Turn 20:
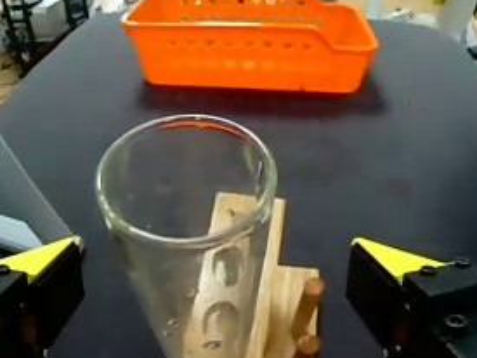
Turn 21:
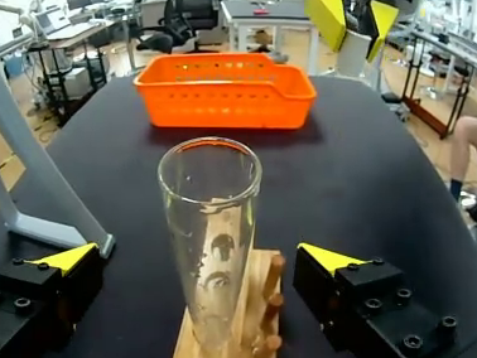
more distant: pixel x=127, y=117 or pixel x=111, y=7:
Pixel x=111, y=7
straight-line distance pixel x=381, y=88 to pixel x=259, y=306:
99.6 inches
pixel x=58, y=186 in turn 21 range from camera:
7.7 inches
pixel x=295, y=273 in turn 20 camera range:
9.6 inches
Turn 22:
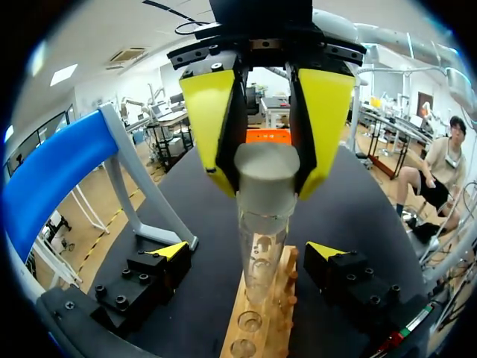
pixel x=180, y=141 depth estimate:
94.5 inches
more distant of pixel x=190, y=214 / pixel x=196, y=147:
Pixel x=196, y=147
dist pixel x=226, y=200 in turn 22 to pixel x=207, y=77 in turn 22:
12.3 inches
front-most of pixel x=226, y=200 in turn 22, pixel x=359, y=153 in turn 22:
Pixel x=226, y=200 in turn 22
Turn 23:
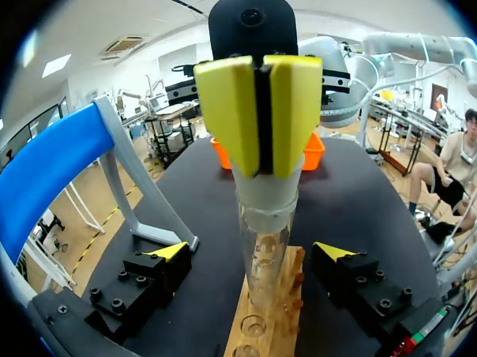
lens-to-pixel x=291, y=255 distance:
8.7 inches
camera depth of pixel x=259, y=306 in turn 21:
8.3 inches
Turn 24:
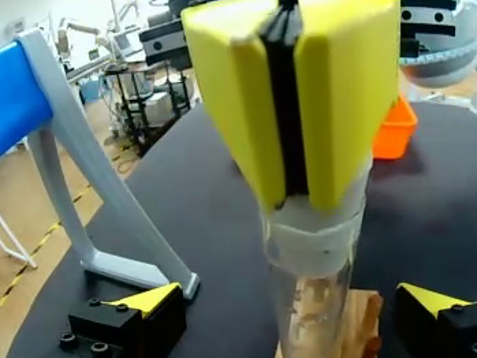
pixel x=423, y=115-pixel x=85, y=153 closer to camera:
Pixel x=85, y=153
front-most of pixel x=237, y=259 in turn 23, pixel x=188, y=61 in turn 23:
Pixel x=237, y=259 in turn 23
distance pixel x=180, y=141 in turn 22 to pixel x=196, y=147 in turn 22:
80.0 inches
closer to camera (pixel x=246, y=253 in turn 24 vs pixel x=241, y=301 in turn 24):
Pixel x=241, y=301 in turn 24
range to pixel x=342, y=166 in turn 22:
18.0 inches
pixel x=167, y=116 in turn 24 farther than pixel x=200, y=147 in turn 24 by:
81.5 inches
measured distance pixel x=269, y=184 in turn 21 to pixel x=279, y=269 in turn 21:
6.8 inches
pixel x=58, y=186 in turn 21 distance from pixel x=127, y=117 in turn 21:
12.1 inches
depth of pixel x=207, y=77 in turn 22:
2.8 inches
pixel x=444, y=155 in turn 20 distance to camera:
13.4 inches
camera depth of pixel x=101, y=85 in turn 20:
17.3 inches
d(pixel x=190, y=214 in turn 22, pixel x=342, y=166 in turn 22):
18.9 inches
